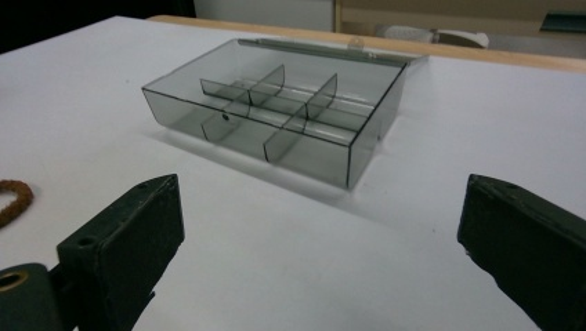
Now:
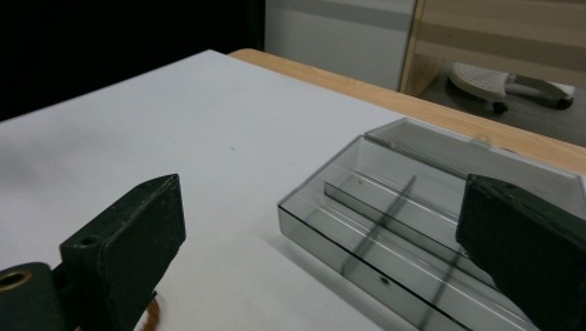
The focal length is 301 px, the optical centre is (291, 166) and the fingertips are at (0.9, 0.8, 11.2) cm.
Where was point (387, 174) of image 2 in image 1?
[264, 73]
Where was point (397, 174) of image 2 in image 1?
[268, 68]
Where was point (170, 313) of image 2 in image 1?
[45, 196]
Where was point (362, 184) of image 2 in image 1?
[245, 86]
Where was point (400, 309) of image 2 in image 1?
[260, 151]
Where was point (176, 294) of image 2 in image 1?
[53, 183]
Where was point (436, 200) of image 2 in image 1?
[305, 86]
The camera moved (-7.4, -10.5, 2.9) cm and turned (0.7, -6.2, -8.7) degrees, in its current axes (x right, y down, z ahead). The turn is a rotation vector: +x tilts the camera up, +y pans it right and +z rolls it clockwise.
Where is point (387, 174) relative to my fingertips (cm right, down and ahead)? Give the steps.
Match in image 1: (264, 73)
Lens distortion: small
Corrected for the turn = (264, 73) rotated by (-0.7, 6.2, 8.7) degrees = (311, 77)
Disparity in y = 77 - 174 = -97 px
Pixels from centre = 77 - 166 = -89 px
Depth = (focal length * move down - pixels from centre * move ahead) / disparity = (301 * (-10.5) - (-89) * 2.9) / (-97) = (-3160.5 - (-258.1)) / (-97) = -2902.4 / (-97) = 29.9 cm
Right of the camera = (x - centre x) * depth / focal length = (387 - 291) * 29.9 / 301 = 9.5 cm
Down from the camera = (y - centre y) * depth / focal length = (174 - 166) * 29.9 / 301 = 0.8 cm
From the fingertips = (right, down, depth) - fingertips = (9.5, 0.8, 29.9) - (0.9, 0.8, 11.2) = (8.6, 0.0, 18.7) cm
Between the fingers? no
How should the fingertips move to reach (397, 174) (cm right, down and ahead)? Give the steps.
Match in image 1: (268, 68)
Lens distortion: small
Corrected for the turn = (268, 68) rotated by (-0.7, 6.2, 8.7) degrees = (315, 72)
Disparity in y = 72 - 174 = -102 px
Pixels from centre = 72 - 166 = -94 px
Depth = (focal length * move down - pixels from centre * move ahead) / disparity = (301 * (-10.5) - (-94) * 2.9) / (-102) = (-3160.5 - (-272.6)) / (-102) = -2887.9 / (-102) = 28.3 cm
Right of the camera = (x - centre x) * depth / focal length = (397 - 291) * 28.3 / 301 = 10.0 cm
Down from the camera = (y - centre y) * depth / focal length = (174 - 166) * 28.3 / 301 = 0.8 cm
From the fingertips = (right, down, depth) - fingertips = (10.0, 0.8, 28.3) - (0.9, 0.8, 11.2) = (9.1, 0.0, 17.1) cm
Between the fingers? no
